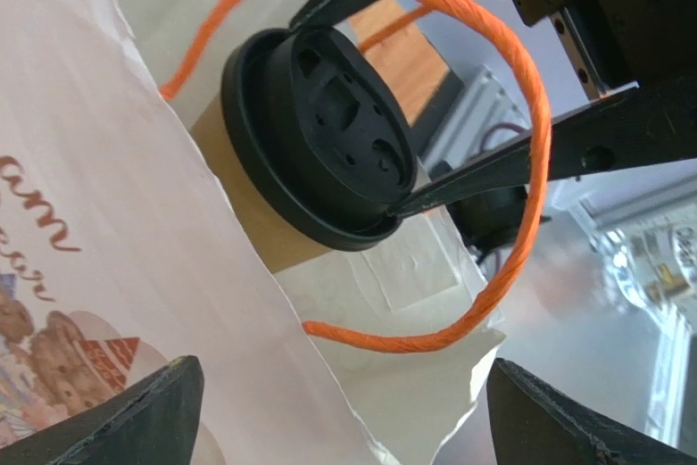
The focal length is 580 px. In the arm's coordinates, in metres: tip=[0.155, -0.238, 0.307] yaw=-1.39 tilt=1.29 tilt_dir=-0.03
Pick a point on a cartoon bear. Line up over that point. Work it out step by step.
Cartoon bear: at (75, 389)
Where the gripper would land: (263, 397)
Error right in the picture ~ -0.036 m
Error up in the picture ~ 0.012 m
Picture right, in the arm's axes = (cos(yaw), sin(yaw)) = (cos(-1.39), sin(-1.39)) = (0.180, -0.984)
Picture up, in the arm's axes = (-sin(yaw), cos(yaw)) = (0.984, 0.180)
Move = error right * picture right + error up * picture up = -0.036 * (0.180, -0.984) + 0.012 * (0.984, 0.180) = (0.005, 0.038) m
Goal = tip + move = (0.155, -0.238) + (0.005, 0.038) = (0.160, -0.200) m
Length of the move = sqrt(0.005**2 + 0.038**2) = 0.038 m
Lined up already (within 0.02 m)? 0.038 >= 0.02, so no
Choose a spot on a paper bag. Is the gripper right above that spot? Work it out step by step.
Paper bag: at (51, 261)
Where the gripper would land: (263, 397)
Error right in the picture ~ -0.060 m
Error up in the picture ~ 0.048 m
Picture right, in the arm's axes = (cos(yaw), sin(yaw)) = (cos(-1.39), sin(-1.39)) = (0.180, -0.984)
Picture up, in the arm's axes = (-sin(yaw), cos(yaw)) = (0.984, 0.180)
Move = error right * picture right + error up * picture up = -0.060 * (0.180, -0.984) + 0.048 * (0.984, 0.180) = (0.036, 0.068) m
Goal = tip + move = (0.155, -0.238) + (0.036, 0.068) = (0.191, -0.170) m
Length of the move = sqrt(0.036**2 + 0.068**2) = 0.077 m
Lined up (within 0.02 m)? 0.077 >= 0.02, so no
